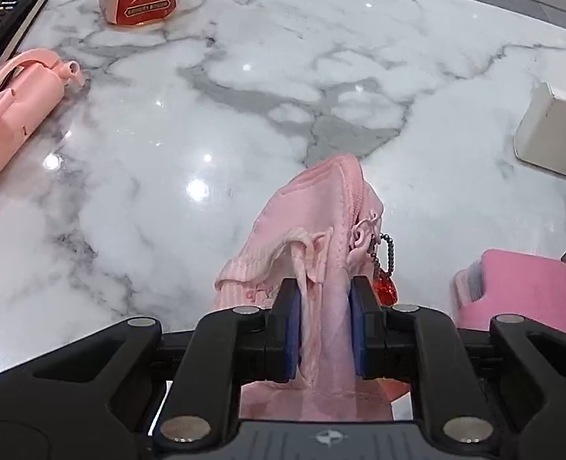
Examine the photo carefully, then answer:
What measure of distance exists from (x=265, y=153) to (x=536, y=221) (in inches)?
6.73

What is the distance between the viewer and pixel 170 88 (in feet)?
0.993

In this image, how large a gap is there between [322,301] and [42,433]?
8.8cm

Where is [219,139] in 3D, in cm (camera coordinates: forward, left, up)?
(28.1, 3.8, 5.3)

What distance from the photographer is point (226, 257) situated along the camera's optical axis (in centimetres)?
23.5

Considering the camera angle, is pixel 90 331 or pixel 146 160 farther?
pixel 146 160

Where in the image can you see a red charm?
(385, 288)

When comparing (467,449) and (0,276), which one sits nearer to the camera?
(467,449)

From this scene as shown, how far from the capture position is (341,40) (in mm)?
359

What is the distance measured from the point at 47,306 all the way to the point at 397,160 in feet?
0.698

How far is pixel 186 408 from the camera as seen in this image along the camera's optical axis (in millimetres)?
70

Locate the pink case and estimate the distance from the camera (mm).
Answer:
[521,288], 214 mm

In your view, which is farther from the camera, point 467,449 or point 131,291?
point 131,291

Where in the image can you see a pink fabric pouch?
[310,222]

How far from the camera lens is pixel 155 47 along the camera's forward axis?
1.078 feet

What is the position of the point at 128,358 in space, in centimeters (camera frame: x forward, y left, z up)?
(8.3, 2.8, -2.4)

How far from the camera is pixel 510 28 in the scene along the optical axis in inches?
16.53

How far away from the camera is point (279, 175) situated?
0.885 ft

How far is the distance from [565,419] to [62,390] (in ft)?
0.250

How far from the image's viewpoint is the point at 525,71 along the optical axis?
0.374m

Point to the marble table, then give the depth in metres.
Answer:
[295, 53], 0.340 metres
